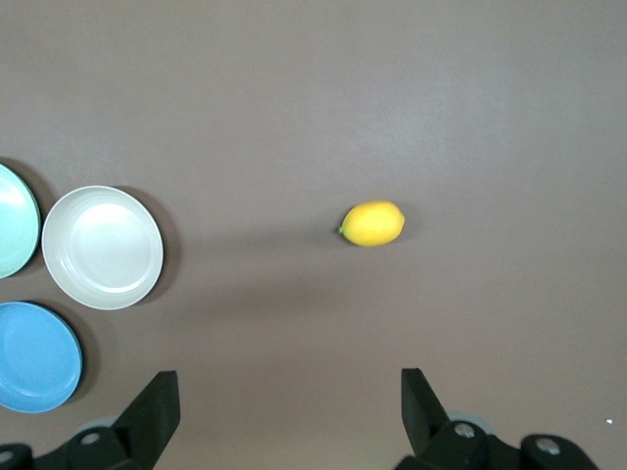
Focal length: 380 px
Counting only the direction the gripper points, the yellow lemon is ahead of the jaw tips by thirty-six centimetres.
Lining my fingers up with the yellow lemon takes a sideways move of nine centimetres to the right.
